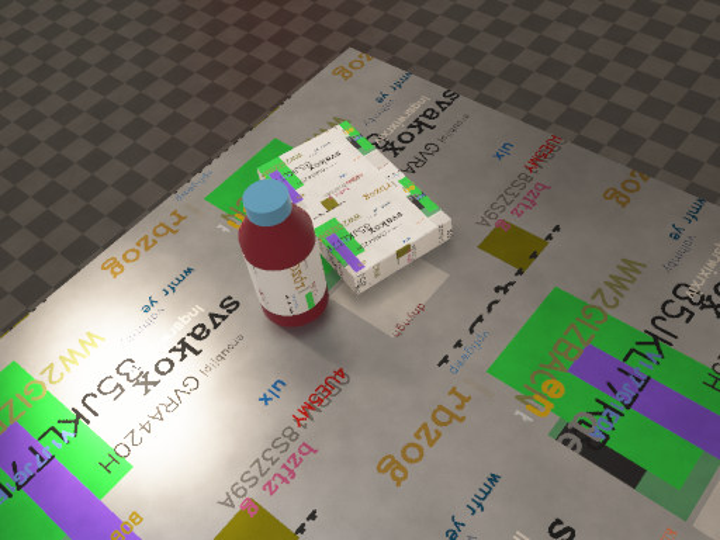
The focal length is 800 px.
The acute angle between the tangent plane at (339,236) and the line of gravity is 90 degrees.
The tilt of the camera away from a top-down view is 38 degrees.
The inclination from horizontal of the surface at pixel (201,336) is 0 degrees.
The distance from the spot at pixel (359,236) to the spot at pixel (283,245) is 0.10 metres.
